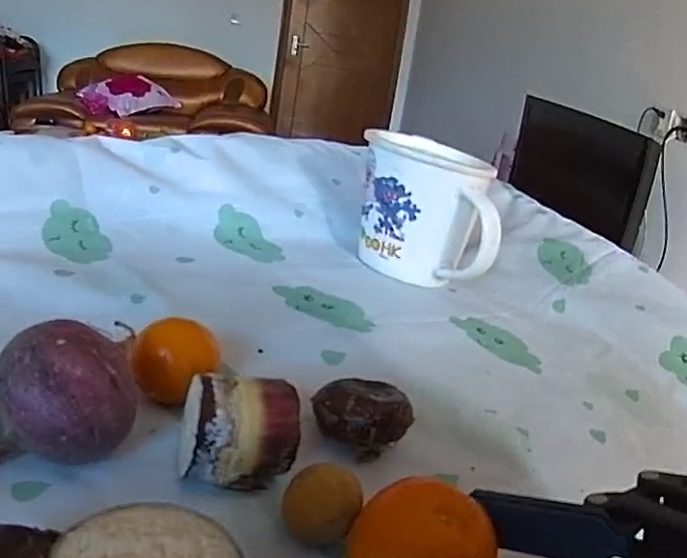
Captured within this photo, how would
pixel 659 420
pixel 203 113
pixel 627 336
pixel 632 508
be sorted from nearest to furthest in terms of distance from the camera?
pixel 632 508
pixel 659 420
pixel 627 336
pixel 203 113

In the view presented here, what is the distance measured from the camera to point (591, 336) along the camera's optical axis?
1.357 ft

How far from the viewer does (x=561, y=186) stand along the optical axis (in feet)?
5.77

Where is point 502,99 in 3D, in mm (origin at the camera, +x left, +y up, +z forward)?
(-864, 955, 2931)

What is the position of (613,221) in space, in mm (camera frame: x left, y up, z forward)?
(-732, 191, 1476)

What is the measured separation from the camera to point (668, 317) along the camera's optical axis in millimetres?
414

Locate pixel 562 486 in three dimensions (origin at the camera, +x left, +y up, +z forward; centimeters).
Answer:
(-10.5, -8.5, 24.8)

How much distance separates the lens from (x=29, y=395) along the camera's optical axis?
15.7 cm

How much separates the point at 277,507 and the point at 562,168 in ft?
5.88

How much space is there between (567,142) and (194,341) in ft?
5.81

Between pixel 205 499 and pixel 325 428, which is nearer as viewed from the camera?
pixel 205 499

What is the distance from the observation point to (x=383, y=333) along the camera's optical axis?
33.5cm

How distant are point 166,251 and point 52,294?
0.10m

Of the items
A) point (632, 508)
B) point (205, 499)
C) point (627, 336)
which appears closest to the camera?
point (632, 508)

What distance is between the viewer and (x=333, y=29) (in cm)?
412.8

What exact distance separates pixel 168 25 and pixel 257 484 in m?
4.30

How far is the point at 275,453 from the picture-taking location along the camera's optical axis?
0.612 ft

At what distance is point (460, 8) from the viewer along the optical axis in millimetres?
3438

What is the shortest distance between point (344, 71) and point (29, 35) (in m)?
2.28

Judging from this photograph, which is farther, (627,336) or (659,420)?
(627,336)

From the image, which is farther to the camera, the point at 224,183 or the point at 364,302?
the point at 224,183

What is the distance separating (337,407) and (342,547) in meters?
0.06

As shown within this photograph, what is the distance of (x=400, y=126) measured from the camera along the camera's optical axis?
4.46 m
